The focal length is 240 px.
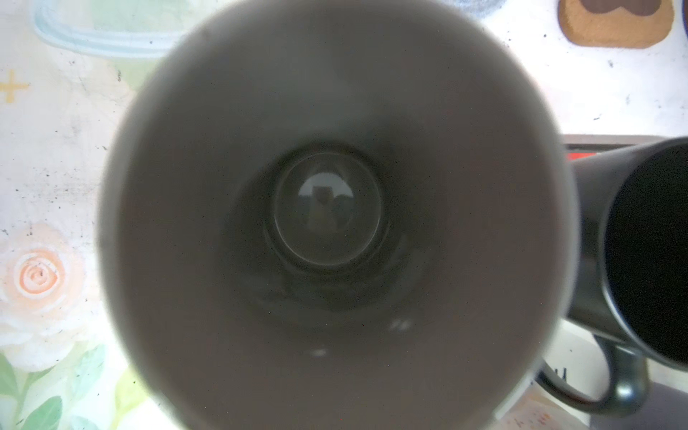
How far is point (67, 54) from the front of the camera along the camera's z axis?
0.601 ft

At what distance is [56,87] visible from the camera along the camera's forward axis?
0.597 ft

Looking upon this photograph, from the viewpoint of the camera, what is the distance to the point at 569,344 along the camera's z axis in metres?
0.183

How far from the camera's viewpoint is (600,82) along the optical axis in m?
0.195

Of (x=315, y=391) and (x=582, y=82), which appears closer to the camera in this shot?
(x=315, y=391)

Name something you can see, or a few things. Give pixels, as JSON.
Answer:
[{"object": "grey cup", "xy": [186, 223]}]

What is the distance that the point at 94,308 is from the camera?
0.581ft

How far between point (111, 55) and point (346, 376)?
10.22 inches

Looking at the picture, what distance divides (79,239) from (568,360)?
1.234ft

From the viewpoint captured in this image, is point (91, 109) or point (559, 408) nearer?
point (559, 408)

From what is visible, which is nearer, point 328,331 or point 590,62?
point 328,331

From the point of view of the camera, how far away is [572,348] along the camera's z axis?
7.22 inches

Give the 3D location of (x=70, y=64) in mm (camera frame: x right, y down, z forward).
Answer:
(-201, -101, 183)

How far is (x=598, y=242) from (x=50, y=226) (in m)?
0.319

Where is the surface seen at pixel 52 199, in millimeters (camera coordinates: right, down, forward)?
(-210, -5, 179)

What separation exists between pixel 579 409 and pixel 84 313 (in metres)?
0.311

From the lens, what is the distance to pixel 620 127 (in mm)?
194

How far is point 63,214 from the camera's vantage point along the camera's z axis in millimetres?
179
